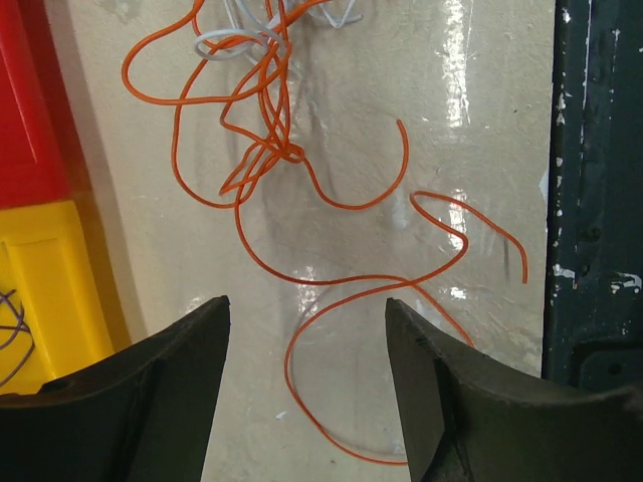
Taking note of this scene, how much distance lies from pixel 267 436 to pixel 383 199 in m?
0.156

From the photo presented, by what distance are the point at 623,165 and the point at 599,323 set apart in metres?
0.076

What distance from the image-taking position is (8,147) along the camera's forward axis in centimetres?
15.7

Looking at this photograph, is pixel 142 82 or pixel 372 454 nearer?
pixel 142 82

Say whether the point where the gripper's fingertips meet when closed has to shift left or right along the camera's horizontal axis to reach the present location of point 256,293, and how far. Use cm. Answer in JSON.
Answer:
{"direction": "left", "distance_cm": 2.9}

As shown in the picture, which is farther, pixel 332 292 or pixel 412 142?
pixel 332 292

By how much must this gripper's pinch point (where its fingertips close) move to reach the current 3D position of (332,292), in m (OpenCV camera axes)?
(0.010, 0.001, 0.054)

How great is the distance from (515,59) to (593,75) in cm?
3.2

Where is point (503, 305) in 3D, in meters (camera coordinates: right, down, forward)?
(0.088, 0.031, 0.195)

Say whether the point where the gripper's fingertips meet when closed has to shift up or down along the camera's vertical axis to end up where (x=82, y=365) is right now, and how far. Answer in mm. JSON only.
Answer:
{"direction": "down", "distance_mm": 34}

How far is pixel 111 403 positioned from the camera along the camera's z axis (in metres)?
0.066

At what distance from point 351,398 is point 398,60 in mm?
174

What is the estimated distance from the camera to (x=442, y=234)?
0.189 metres

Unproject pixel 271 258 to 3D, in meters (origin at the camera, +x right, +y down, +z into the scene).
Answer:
(-0.029, 0.007, 0.201)

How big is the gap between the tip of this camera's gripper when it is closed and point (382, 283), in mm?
62

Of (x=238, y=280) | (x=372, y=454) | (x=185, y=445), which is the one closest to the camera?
(x=185, y=445)

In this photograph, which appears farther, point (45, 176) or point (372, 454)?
point (372, 454)

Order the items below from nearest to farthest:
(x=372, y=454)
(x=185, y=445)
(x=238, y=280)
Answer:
(x=185, y=445) → (x=238, y=280) → (x=372, y=454)

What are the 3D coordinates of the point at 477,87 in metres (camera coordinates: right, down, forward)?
(0.065, -0.068, 0.170)

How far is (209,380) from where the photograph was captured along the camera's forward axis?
0.122m

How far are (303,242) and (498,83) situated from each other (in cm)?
11.4

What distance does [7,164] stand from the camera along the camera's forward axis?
0.157 m

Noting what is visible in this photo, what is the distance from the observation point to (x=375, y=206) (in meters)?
0.189

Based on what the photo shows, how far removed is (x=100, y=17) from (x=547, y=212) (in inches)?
8.85

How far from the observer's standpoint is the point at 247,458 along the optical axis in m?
0.238

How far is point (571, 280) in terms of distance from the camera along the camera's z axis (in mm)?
186

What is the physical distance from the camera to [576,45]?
160mm
